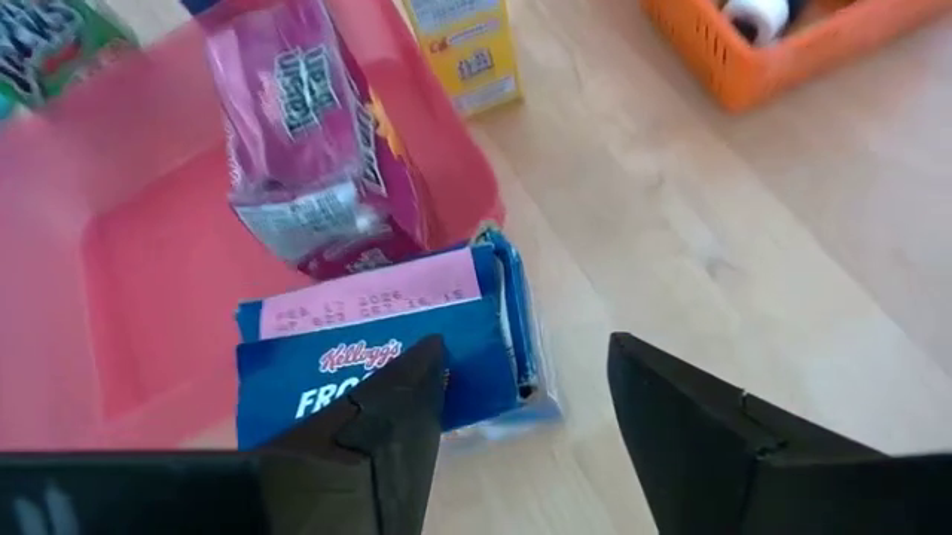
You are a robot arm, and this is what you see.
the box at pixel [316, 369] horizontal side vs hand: left
